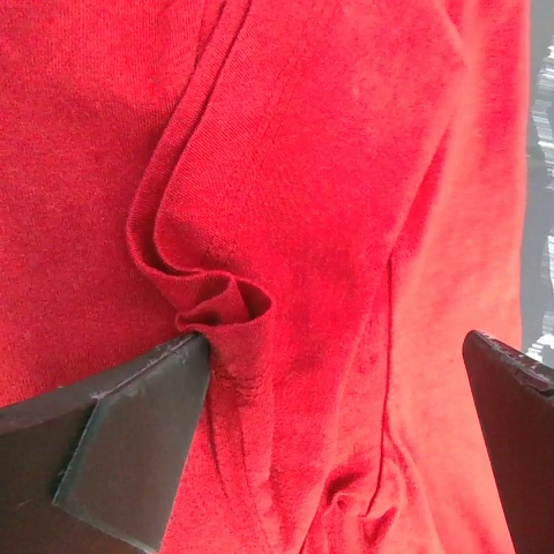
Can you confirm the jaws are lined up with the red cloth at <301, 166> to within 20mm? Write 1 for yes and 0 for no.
0
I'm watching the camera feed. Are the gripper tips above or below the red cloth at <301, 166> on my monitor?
In the picture, the gripper tips are below the red cloth at <301, 166>.
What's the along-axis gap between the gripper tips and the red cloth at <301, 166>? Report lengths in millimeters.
45mm more.
